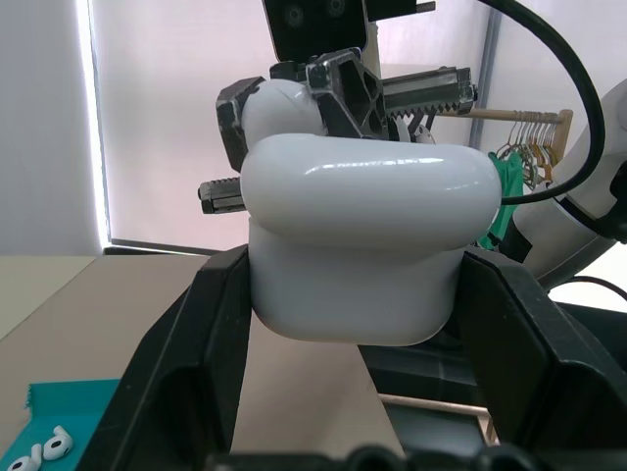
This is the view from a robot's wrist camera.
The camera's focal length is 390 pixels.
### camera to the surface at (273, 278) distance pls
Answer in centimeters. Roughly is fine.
9 centimeters.

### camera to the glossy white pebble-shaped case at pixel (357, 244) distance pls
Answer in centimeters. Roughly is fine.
8 centimeters.

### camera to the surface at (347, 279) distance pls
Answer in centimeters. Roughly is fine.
9 centimeters.

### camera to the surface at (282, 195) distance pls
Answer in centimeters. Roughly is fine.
7 centimeters.

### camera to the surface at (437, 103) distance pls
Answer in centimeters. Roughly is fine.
15 centimeters.

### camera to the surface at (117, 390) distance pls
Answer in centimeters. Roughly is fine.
6 centimeters.

